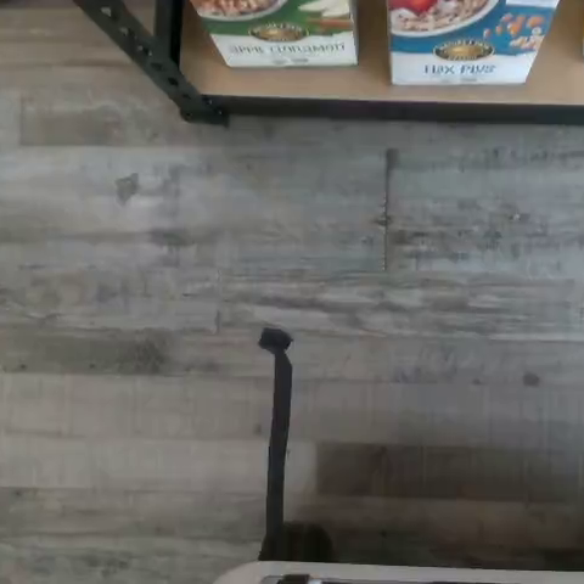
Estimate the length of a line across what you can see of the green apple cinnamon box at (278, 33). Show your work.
Physical span ≈ 12.3 cm
Opposite edges: (209, 33), (354, 33)
Span in pixels = 354 - 209 = 145 px
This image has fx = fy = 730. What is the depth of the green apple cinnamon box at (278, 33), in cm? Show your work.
Depth = focal length * physical span / span in pixels = 730 * 12.3 / 145 = 61.9 cm
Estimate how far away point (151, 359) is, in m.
0.790
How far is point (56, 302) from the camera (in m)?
0.797
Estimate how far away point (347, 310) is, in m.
0.777
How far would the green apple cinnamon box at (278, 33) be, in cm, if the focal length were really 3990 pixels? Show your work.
Depth = focal length * physical span / span in pixels = 3990 * 12.3 / 145 = 338.5 cm
